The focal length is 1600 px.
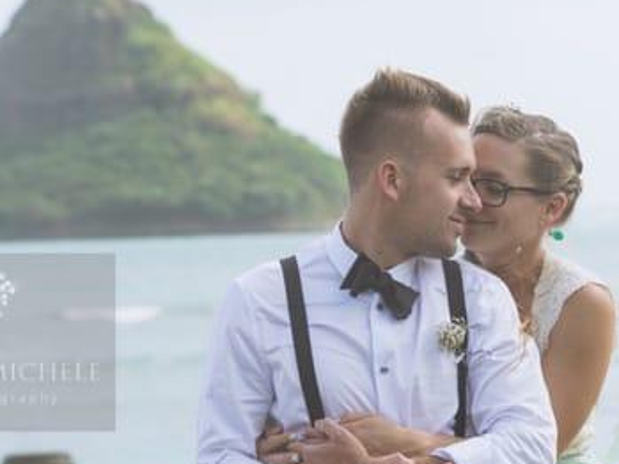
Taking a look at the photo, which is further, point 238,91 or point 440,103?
point 238,91

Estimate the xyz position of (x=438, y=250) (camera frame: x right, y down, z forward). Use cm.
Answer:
(20, 3, 251)

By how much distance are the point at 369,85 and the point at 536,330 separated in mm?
572

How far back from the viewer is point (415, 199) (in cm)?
250

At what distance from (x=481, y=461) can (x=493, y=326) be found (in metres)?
0.22

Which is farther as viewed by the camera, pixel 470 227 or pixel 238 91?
pixel 238 91

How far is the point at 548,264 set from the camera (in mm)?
2890

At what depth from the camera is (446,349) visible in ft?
8.13

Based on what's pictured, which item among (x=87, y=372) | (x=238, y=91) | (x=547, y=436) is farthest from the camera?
(x=238, y=91)

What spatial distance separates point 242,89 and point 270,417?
1340 inches

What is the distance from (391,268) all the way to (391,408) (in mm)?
231

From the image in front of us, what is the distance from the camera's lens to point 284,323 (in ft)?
8.17

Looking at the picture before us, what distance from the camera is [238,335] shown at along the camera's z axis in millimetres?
2490

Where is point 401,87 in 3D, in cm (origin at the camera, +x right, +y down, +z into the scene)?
(15, -23, 253)

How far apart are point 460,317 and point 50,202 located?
32.4 metres

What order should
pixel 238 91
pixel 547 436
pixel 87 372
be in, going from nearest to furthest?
pixel 547 436
pixel 87 372
pixel 238 91

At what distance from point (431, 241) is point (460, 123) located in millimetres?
198

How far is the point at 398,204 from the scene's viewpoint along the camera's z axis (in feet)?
8.27

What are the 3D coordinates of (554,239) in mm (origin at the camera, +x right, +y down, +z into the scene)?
(452, 15, 2949)

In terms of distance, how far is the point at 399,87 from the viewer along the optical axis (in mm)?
2534

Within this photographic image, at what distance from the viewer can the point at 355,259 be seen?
2.54 m

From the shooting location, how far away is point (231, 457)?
8.14ft

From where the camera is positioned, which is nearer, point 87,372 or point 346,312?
point 346,312
